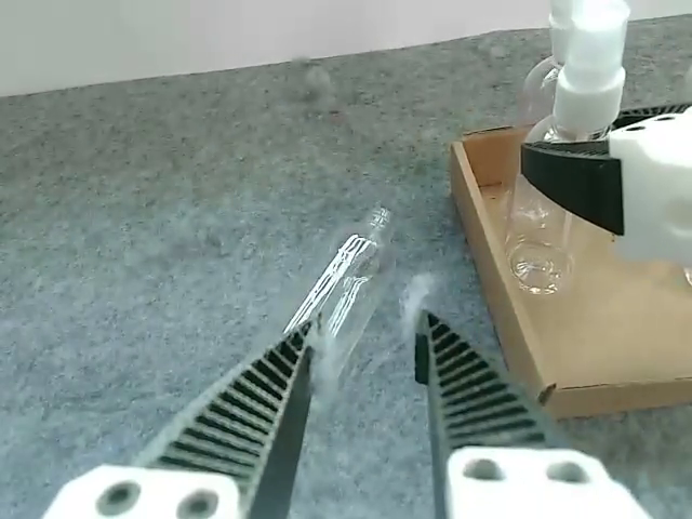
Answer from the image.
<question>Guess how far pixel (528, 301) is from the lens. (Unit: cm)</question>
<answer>about 26.0 centimetres</answer>
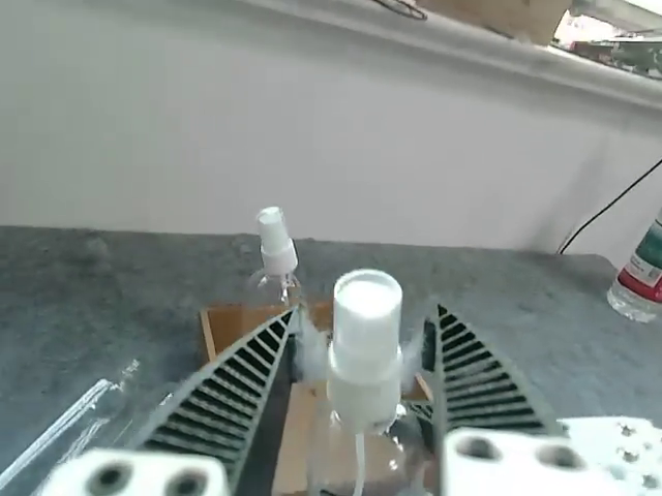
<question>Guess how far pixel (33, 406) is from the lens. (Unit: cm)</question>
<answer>about 30.4 centimetres</answer>
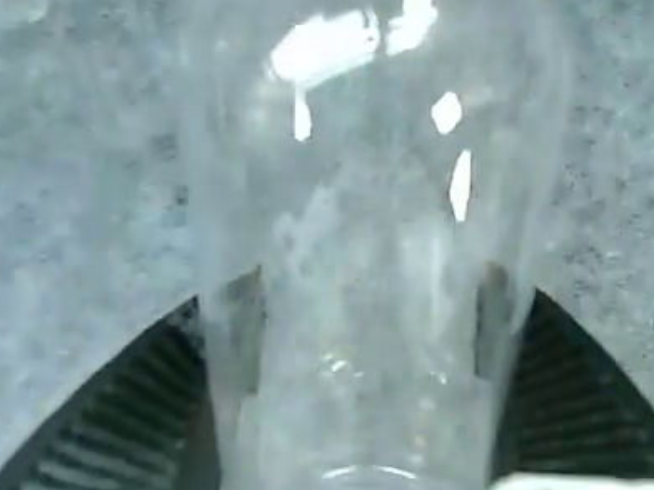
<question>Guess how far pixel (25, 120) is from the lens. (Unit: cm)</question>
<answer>about 16.7 centimetres</answer>
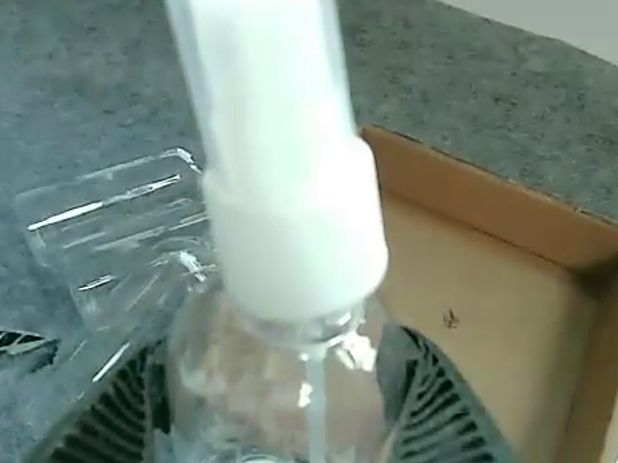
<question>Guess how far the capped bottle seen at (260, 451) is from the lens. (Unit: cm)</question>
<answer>about 10.4 centimetres</answer>
